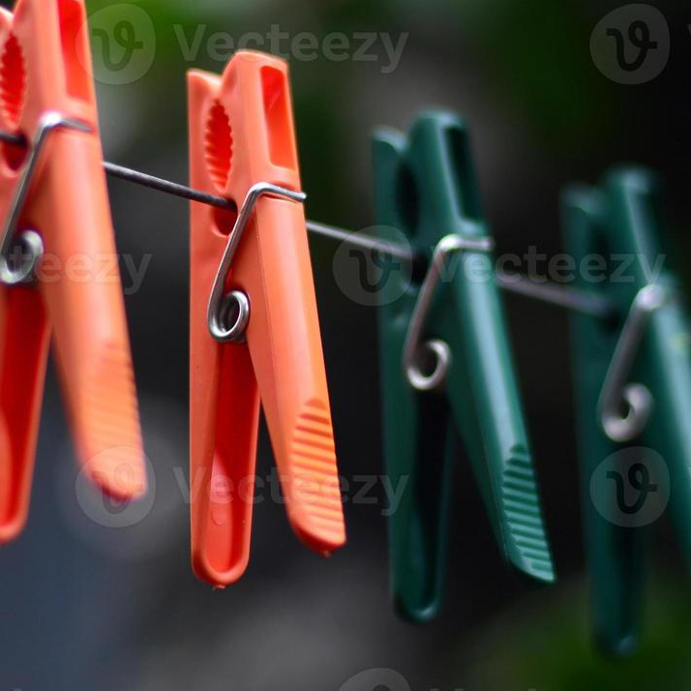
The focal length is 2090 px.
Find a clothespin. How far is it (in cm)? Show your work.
Position in the image: (255, 323)
Opposite edges: (243, 52), (243, 571)
Size in the image = 571 - 52 = 519 px
Physical size: about 7.0 cm
Distance from the camera = focal length * physical size / size in the image = 2090 * 7.0 / 519 = 28.2 cm
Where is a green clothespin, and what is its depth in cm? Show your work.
Position in the image: (447, 364)
Opposite edges: (428, 112), (435, 612)
Size in the image = sqrt((435 - 428)^2 + (612 - 112)^2) = 500 px
Physical size: about 7.5 cm
Distance from the camera = focal length * physical size / size in the image = 2090 * 7.5 / 500 = 31.4 cm
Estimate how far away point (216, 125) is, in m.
0.29
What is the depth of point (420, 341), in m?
0.32
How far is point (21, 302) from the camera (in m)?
0.27
